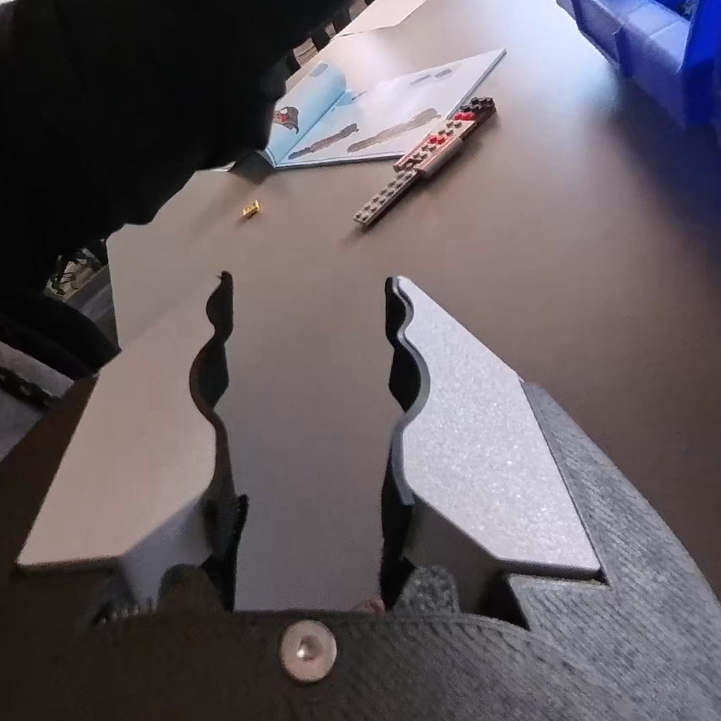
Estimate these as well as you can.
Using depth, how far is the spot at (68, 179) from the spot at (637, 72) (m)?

~0.283 m.

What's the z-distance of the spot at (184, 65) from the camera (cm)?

~18.8 cm.

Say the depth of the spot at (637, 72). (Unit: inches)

~8.4 in.

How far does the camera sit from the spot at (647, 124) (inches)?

~9.5 in.

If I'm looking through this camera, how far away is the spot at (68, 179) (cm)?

~23.9 cm.

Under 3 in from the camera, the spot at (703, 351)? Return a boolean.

False

